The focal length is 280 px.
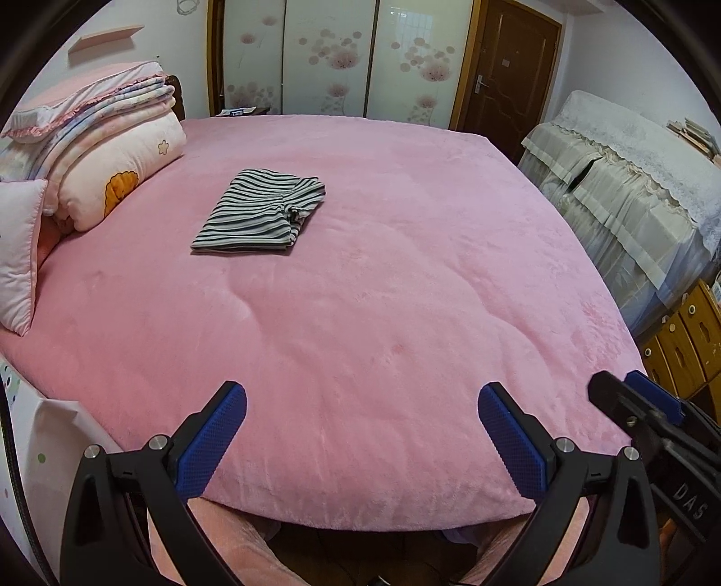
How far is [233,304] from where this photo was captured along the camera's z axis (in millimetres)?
475

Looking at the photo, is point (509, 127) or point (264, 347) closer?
point (264, 347)

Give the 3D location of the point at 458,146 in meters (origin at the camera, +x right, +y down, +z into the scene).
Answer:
(0.531, -0.843, 1.234)

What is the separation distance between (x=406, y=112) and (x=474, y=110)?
98.9 centimetres

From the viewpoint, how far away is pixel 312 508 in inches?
11.03

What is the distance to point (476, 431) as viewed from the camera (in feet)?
1.183

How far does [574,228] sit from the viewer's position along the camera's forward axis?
1044 millimetres

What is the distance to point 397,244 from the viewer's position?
0.625m

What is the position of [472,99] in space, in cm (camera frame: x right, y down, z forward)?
(117.3, -211.7, 209.8)

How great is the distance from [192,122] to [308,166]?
129.9 centimetres

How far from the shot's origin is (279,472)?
0.296 meters

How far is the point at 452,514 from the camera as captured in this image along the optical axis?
0.914 ft

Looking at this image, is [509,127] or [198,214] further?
[509,127]

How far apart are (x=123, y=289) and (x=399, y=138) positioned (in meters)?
1.299

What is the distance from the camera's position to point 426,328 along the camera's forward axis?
0.486 meters

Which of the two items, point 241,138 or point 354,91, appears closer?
point 241,138

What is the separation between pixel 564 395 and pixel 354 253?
52.3cm

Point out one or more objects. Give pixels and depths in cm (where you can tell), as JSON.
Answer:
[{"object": "brown door", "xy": [509, 68]}, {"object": "folded black-and-white striped garment", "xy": [262, 210], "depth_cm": 58.1}, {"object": "pink bed cover", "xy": [383, 293], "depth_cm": 52.7}]
